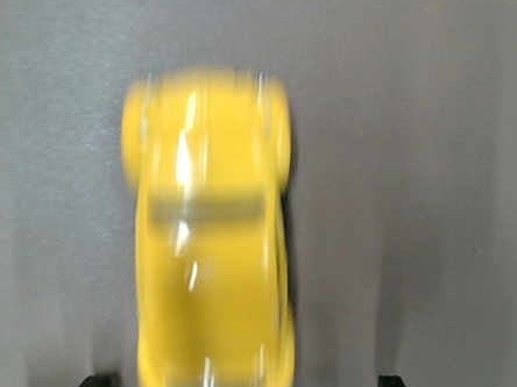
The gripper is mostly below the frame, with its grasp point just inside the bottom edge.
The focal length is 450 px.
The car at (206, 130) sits 122 millimetres from the camera.
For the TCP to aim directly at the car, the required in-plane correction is 8 millimetres left and 88 millimetres up.
